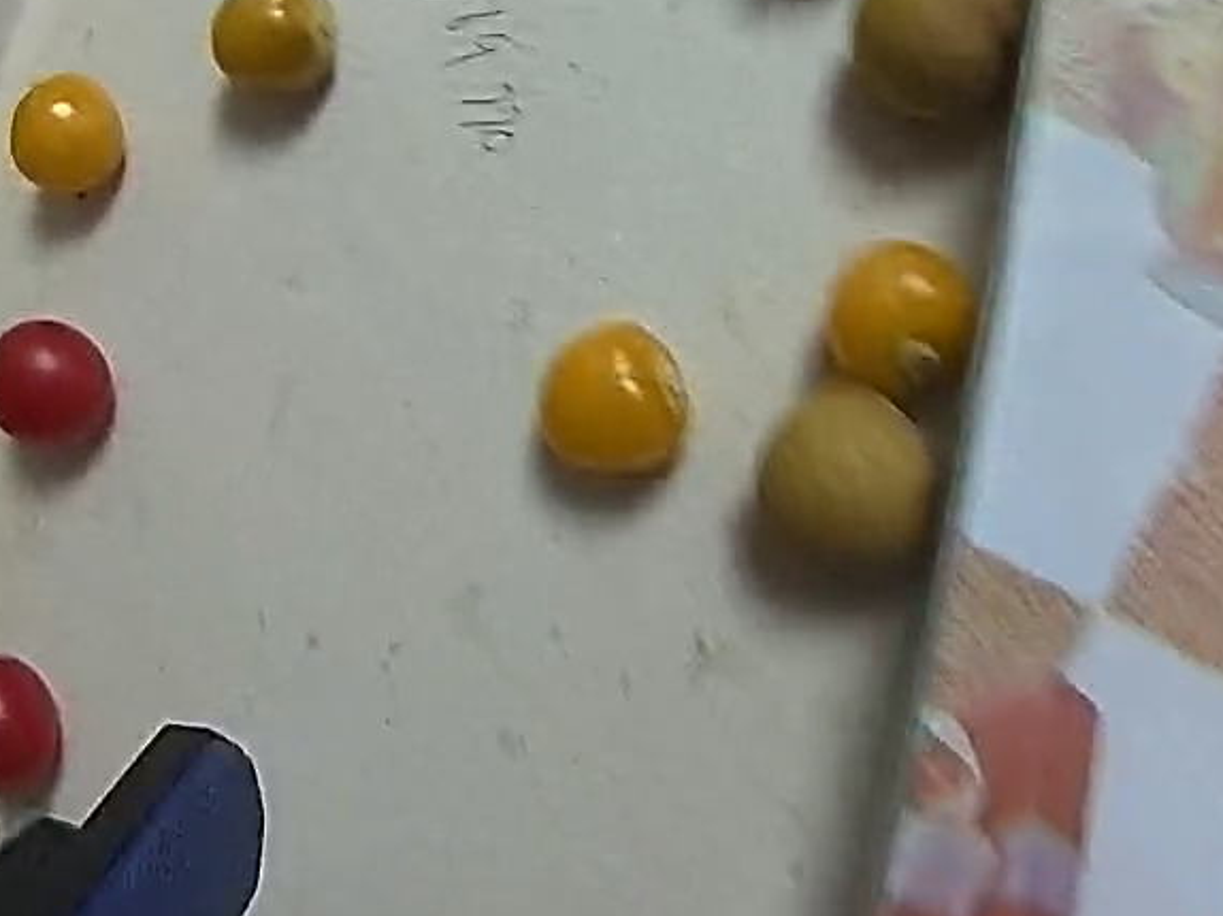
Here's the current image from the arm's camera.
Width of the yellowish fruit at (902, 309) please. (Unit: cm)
The yellowish fruit at (902, 309) measures 2.1 cm across.

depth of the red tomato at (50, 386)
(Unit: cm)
The red tomato at (50, 386) is at a depth of 19.8 cm.

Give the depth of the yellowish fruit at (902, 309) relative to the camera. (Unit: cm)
Relative to the camera, the yellowish fruit at (902, 309) sits at a depth of 18.2 cm.

